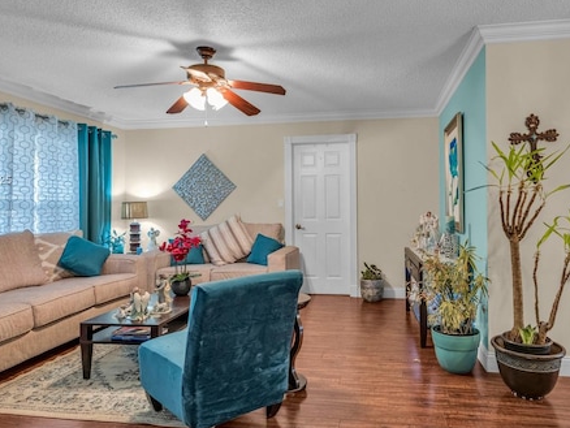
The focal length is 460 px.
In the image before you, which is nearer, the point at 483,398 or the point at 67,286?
the point at 483,398

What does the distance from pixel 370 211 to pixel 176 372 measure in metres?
4.28

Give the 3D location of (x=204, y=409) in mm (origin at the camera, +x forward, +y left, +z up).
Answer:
(2284, 389, -932)

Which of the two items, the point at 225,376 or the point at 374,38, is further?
the point at 374,38

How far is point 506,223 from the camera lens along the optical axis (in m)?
3.17

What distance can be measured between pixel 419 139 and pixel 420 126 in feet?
0.56

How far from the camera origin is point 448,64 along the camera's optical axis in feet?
13.3

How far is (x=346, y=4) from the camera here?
9.11ft

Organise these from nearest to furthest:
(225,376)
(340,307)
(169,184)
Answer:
(225,376) → (340,307) → (169,184)

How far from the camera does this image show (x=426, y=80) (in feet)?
14.9

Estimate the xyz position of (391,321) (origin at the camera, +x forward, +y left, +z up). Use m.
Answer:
(4.87, -1.07, -1.09)

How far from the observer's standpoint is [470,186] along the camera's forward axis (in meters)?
3.88

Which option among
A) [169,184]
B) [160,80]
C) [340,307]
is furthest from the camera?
[169,184]

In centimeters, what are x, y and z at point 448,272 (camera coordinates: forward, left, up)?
(346, -118, -41)

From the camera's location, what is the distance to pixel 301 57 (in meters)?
3.80

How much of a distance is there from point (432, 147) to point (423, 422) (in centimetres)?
412

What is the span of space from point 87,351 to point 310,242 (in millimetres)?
3669

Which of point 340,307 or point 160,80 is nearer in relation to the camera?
point 160,80

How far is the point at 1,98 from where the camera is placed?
4476 mm

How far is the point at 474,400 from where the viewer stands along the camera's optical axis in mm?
2974

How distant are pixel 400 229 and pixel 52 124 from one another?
14.6 ft

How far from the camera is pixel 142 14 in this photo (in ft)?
9.27

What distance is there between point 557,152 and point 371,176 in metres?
3.00
